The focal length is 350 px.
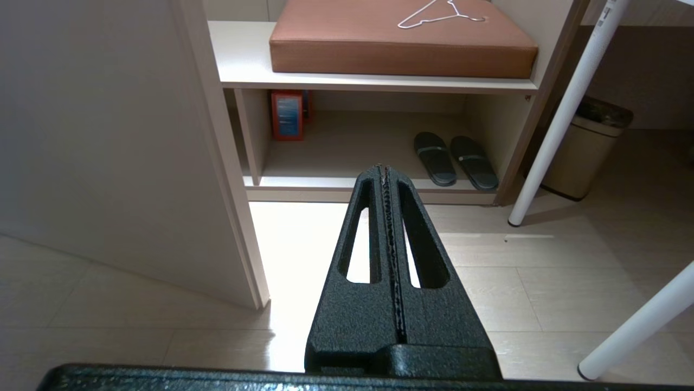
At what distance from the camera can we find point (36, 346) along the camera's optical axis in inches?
31.70

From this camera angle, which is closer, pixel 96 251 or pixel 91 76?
pixel 91 76

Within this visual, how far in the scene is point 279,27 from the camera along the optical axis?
911mm

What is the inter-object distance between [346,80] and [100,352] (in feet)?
2.844

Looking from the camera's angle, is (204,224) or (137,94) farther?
(204,224)

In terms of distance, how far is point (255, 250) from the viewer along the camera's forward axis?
0.752m

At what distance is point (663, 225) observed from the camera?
1.086 meters

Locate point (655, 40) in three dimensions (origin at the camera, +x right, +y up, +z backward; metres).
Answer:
(1.155, 0.580, -1.292)

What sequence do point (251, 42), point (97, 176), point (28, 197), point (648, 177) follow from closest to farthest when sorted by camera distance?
point (97, 176) < point (28, 197) < point (251, 42) < point (648, 177)

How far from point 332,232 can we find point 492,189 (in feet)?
1.731

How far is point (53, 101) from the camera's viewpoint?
0.578m

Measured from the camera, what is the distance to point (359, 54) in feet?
2.888

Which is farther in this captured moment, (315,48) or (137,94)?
(315,48)

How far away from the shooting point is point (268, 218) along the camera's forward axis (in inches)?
43.24

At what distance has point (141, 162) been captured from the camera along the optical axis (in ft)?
2.024

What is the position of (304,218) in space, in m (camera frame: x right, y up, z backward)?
(-0.133, -0.070, -1.100)

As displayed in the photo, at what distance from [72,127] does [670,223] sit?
1.591 meters

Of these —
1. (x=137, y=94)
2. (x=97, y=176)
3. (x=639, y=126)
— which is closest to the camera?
(x=137, y=94)

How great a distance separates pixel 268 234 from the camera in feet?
3.453

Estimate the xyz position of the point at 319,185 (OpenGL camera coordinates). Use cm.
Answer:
(-8.8, 3.5, -114.4)

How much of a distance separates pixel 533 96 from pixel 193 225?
2.864 feet

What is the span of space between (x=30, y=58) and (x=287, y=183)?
702 millimetres

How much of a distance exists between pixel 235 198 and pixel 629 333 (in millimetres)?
755
